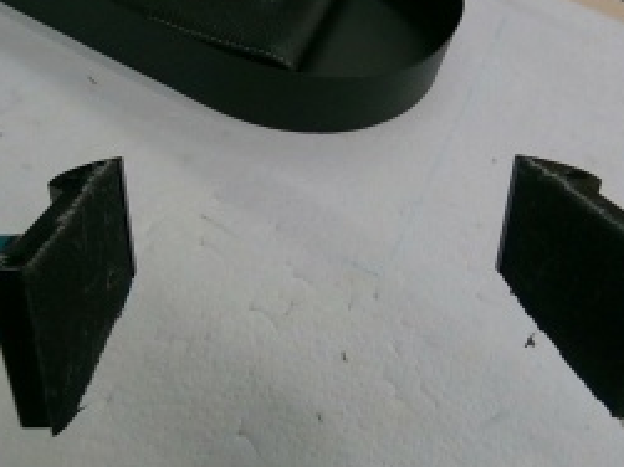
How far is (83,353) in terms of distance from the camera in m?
0.087

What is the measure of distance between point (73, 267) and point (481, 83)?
0.231m

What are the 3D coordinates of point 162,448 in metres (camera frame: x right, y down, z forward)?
(-0.040, 0.057, 0.142)

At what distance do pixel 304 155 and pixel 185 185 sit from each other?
50 millimetres

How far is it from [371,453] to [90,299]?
97 millimetres

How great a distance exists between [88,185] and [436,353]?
0.404ft

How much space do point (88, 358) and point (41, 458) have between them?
6.6 cm

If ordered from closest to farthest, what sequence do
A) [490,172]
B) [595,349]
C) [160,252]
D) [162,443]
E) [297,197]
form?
[595,349] → [162,443] → [160,252] → [297,197] → [490,172]

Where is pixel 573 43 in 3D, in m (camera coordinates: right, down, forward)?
(0.143, -0.105, 0.305)

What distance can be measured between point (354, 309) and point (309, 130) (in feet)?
0.265

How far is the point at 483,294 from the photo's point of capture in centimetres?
19.3

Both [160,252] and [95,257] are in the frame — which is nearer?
[95,257]

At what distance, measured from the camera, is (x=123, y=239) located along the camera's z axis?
10.9 centimetres

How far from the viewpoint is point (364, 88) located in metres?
0.208

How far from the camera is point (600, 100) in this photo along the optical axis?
27.6cm

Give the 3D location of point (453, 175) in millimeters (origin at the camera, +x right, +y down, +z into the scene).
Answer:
(57, -24, 225)

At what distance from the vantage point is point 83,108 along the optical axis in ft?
0.678

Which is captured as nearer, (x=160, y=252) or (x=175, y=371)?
(x=175, y=371)

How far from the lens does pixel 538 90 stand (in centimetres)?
27.2

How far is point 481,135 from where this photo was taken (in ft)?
0.798

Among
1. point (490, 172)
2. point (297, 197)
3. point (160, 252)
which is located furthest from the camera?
point (490, 172)

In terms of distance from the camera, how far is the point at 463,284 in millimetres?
194

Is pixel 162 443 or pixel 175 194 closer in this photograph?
pixel 162 443
